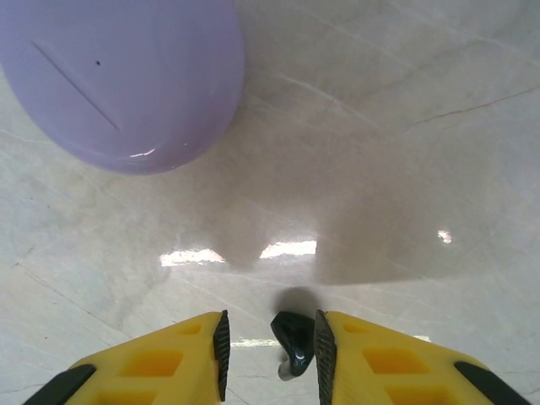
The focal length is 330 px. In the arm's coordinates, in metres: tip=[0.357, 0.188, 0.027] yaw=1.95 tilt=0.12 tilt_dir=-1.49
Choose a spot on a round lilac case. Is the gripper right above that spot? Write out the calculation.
Round lilac case: at (132, 82)
Going straight down, the gripper lands at: (276, 293)
Error right in the image ≈ -0.025 m
Error up in the image ≈ 0.066 m
Image right, in the arm's axes = (cos(yaw), sin(yaw)) = (cos(1.95), sin(1.95)) = (-0.370, 0.929)
Image up, in the arm's axes = (-sin(yaw), cos(yaw)) = (-0.929, -0.370)
Move = error right * image right + error up * image up = -0.025 * (-0.370, 0.929) + 0.066 * (-0.929, -0.370) = (-0.052, -0.048) m
New position = tip + move = (0.357, 0.188) + (-0.052, -0.048) = (0.305, 0.140) m
Length of the move = sqrt((-0.052)^2 + (-0.048)^2) = 0.071 m
Lined up (within 0.02 m)? 0.071 >= 0.02, so no
